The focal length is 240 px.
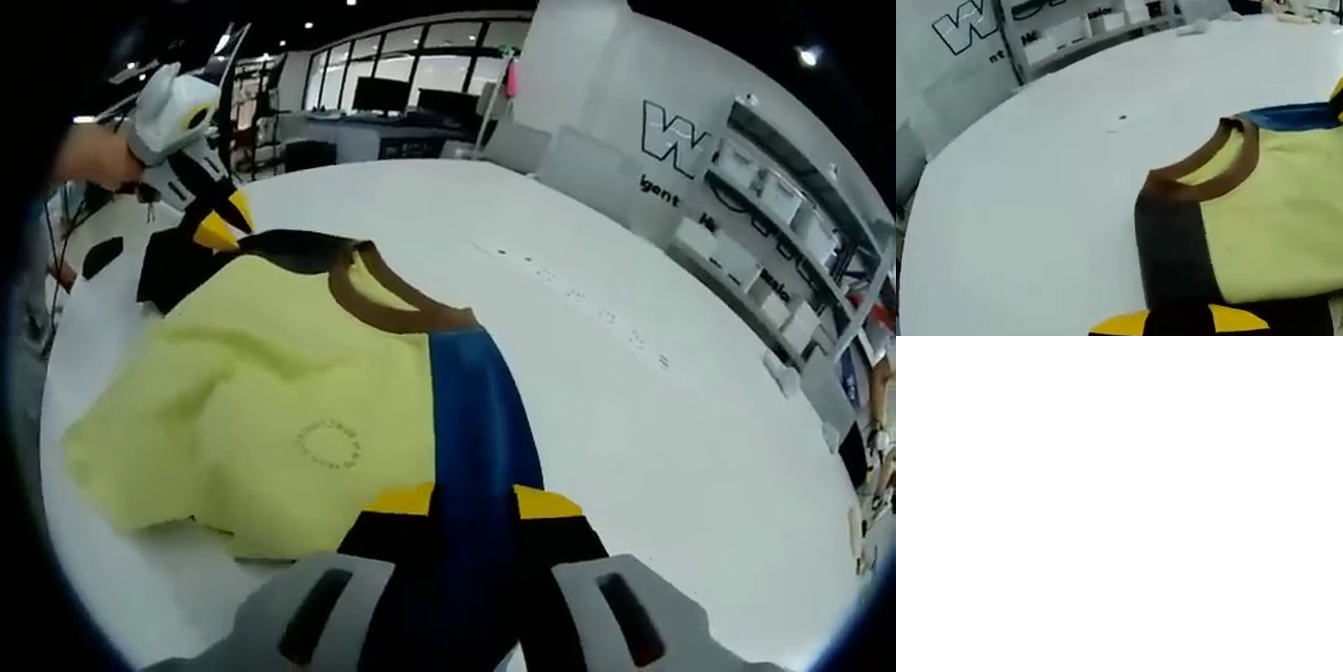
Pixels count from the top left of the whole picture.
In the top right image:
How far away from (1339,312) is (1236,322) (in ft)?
0.309

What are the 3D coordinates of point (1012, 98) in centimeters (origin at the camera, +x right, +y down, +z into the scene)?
(-37.5, -24.0, 75.9)

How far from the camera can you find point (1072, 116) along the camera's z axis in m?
0.425

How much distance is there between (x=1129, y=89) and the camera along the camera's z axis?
447 mm

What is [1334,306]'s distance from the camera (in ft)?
0.292

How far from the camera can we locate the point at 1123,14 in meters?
2.049

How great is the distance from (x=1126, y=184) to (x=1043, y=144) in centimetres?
19.4

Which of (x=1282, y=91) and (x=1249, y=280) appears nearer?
(x=1249, y=280)

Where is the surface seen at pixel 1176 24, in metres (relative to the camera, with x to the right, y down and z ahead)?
(0.491, -1.498, 2.176)

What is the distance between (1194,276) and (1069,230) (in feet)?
0.421

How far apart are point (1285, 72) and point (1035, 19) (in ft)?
8.114

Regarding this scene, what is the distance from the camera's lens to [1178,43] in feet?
2.287

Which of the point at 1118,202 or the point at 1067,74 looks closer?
the point at 1118,202

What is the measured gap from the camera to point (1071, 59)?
2.280 metres

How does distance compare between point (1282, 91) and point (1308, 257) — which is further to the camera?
point (1282, 91)

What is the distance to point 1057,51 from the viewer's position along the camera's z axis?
1803 mm

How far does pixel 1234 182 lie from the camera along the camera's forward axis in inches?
7.44
